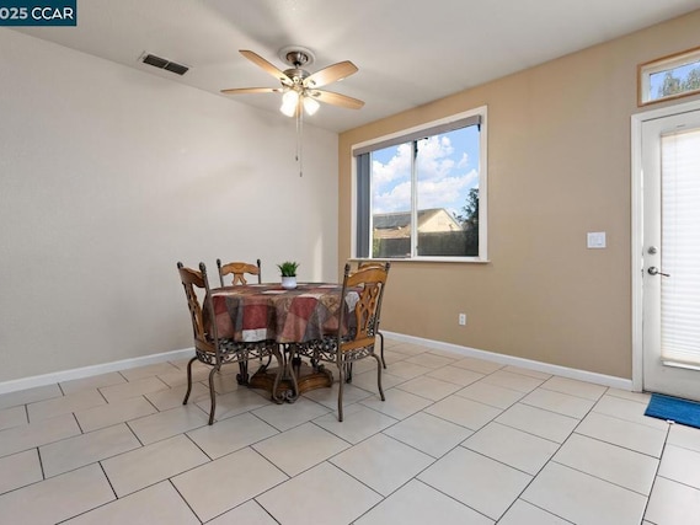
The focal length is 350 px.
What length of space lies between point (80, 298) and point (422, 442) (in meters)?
2.95

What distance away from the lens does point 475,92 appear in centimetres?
348

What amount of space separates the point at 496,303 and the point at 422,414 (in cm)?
156

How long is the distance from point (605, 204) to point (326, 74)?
2.34m

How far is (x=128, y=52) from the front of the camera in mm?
3008

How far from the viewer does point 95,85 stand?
3097mm

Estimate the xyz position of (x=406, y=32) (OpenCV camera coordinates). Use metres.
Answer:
(0.43, -1.73, 2.64)

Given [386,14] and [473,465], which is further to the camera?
[386,14]

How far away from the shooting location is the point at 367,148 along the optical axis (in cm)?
458

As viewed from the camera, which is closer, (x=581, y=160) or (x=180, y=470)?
(x=180, y=470)

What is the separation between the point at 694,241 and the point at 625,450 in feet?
5.16

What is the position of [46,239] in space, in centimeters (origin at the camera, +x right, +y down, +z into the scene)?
(-239, -19, 290)

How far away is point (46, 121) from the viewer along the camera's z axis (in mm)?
2893

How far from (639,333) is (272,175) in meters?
3.87

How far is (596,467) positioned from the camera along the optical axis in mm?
1654

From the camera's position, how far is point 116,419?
88.3 inches

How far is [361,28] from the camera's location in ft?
8.55

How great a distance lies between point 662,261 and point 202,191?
406 cm

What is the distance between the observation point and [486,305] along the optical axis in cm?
341

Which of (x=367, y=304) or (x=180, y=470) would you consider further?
(x=367, y=304)

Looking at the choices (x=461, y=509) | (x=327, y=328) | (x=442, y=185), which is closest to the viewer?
(x=461, y=509)

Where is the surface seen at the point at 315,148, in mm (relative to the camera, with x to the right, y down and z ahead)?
(-450, -1535, 4751)

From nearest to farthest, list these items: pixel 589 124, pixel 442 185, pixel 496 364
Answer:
pixel 589 124
pixel 496 364
pixel 442 185
